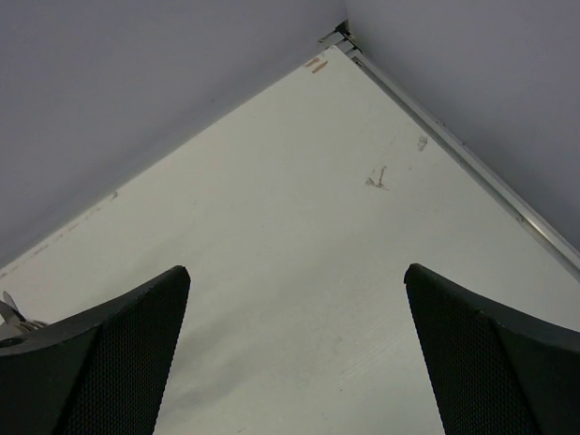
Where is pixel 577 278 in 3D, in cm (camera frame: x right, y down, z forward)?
(30.7, 6.5, 37.9)

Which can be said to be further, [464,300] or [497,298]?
[497,298]

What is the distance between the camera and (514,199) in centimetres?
43.7

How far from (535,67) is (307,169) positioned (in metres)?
0.292

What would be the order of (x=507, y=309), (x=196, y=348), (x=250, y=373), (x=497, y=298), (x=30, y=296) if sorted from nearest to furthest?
(x=507, y=309)
(x=497, y=298)
(x=250, y=373)
(x=196, y=348)
(x=30, y=296)

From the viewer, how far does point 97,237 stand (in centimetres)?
59.8

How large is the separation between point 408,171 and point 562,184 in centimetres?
17.2

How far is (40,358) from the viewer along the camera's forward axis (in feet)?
0.218

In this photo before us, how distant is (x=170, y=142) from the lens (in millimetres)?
636

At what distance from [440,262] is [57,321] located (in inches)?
21.69

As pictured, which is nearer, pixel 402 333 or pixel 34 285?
pixel 402 333

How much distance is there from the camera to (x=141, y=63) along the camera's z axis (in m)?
0.529

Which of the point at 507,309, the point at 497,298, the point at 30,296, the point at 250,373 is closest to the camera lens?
the point at 507,309

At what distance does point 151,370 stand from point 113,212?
557 mm

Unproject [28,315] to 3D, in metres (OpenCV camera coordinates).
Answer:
(-0.406, 0.152, 0.575)

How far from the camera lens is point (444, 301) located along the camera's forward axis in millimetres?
109

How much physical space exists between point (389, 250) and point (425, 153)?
14.5 cm

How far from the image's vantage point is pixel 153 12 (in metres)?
0.487

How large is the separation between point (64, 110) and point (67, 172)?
0.118 m

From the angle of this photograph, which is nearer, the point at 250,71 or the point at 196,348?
the point at 196,348

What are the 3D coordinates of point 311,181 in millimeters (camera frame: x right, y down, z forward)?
(31, -51, 523)

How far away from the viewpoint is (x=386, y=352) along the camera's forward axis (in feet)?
1.330

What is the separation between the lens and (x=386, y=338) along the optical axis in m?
0.411
